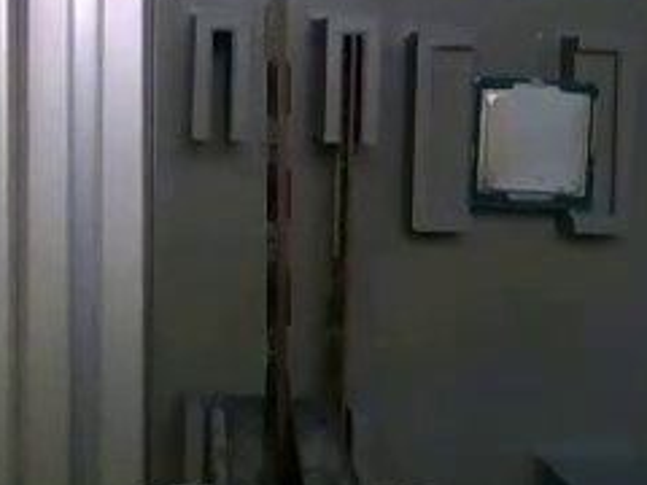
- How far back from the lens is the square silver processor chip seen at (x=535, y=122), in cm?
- Looks like 30.2 cm.
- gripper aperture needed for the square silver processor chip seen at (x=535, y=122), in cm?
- Something like 3.3 cm.
